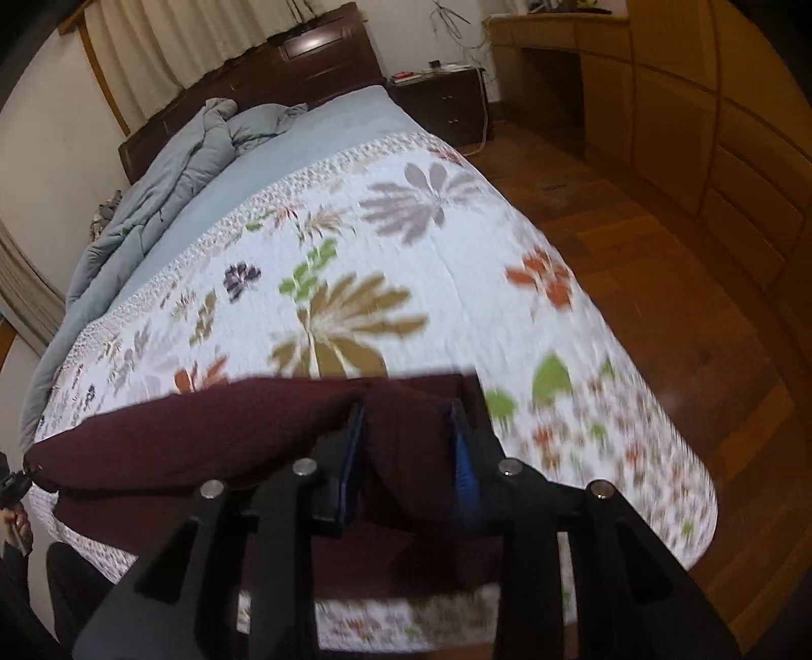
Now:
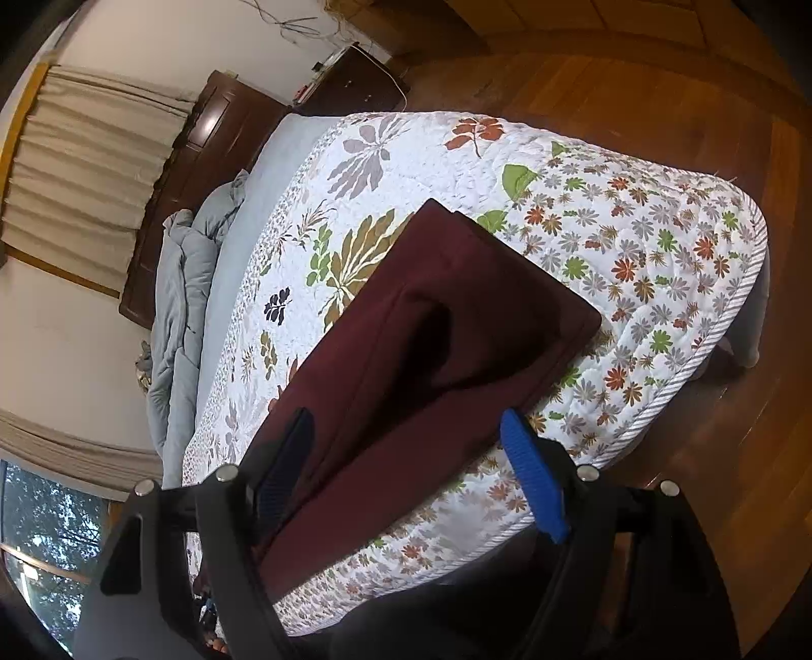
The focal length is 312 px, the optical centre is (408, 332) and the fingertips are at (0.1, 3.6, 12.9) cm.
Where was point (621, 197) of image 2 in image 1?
[624, 474]
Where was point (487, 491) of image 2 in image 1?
[346, 619]
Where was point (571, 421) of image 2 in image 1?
[449, 614]
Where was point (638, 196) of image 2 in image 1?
[638, 479]
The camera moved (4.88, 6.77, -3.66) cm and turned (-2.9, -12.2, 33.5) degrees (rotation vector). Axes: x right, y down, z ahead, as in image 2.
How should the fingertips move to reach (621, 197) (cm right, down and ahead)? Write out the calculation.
Same point in image 1: (624, 474)
Lens distortion: too large to triangulate
Depth by eye ≈ 14.7 cm
Right of the camera ≈ 13.3 cm
Down from the camera ≈ -8.4 cm
Offset = (right, down, depth) − fingertips = (13.3, -8.4, 14.7) − (0.1, 3.6, 12.9) = (13.2, -12.0, 1.8) cm
Between the fingers? no
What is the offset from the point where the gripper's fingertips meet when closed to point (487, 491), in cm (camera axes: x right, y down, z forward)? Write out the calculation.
Same point in image 1: (346, 619)
Lens distortion: too large to triangulate
Depth by eye ≈ 18.4 cm
Right of the camera ≈ 5.3 cm
Down from the camera ≈ 10.6 cm
Offset = (right, down, depth) − fingertips = (5.3, 10.6, 18.4) − (0.1, 3.6, 12.9) = (5.2, 7.0, 5.5) cm
Between the fingers? no
